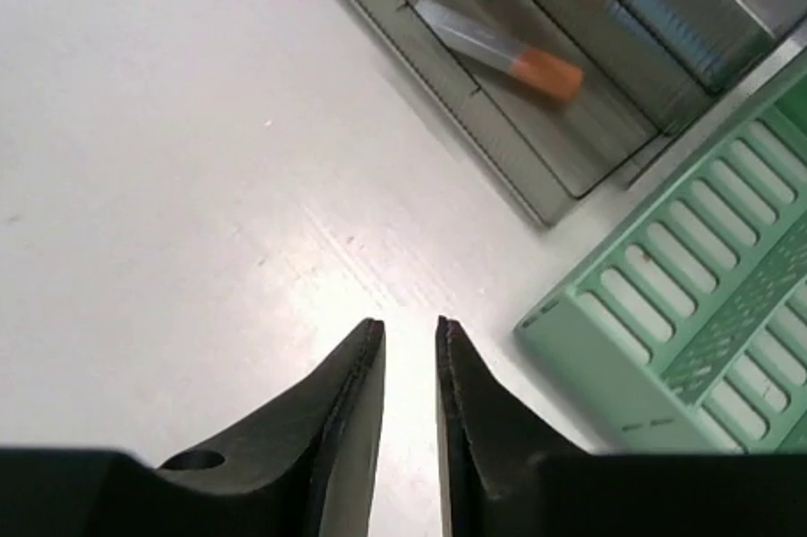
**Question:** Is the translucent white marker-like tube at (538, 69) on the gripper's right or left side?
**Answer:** right

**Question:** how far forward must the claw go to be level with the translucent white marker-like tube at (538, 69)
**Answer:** 29.2 centimetres along the approach axis.

